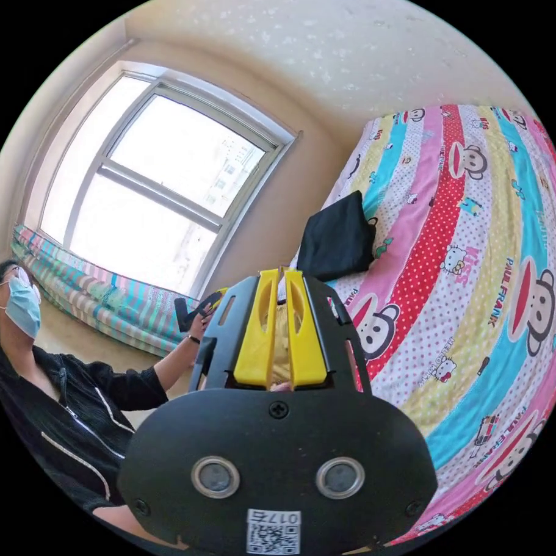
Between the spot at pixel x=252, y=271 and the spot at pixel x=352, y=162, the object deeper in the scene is the spot at pixel x=252, y=271.
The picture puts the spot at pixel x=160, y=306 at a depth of 103.5 centimetres.
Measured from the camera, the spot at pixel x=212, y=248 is 112.7 centimetres away.
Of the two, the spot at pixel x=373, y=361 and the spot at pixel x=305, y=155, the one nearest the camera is the spot at pixel x=373, y=361.
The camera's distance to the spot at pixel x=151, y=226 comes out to 97.2 centimetres.
